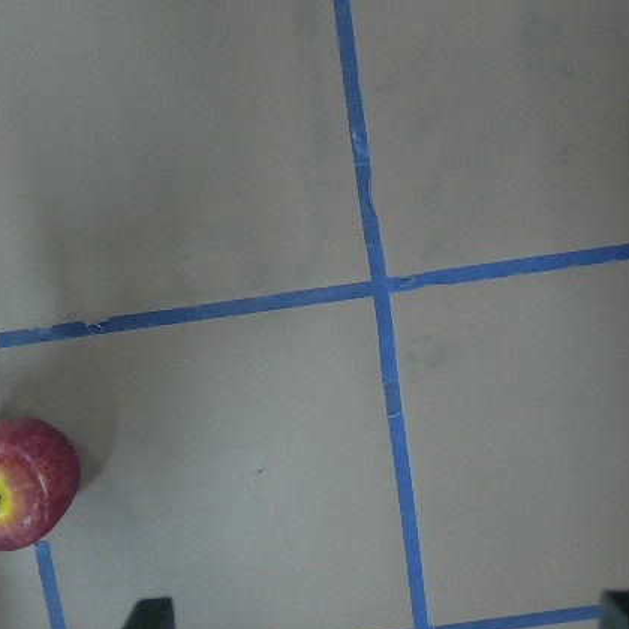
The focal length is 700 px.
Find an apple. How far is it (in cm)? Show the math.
Pixel: (30, 478)
Edge pixels: (7, 549), (38, 419)
Apparent size = √((38 - 7)² + (549 - 419)²) = 134 px
True size ≈ 7.9 cm
Distance from the camera = focal length × true size / apparent size = 700 × 7.9 / 134 = 41.3 cm
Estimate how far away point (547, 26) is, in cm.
42.0
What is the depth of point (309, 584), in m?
0.47
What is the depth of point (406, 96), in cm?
42.6
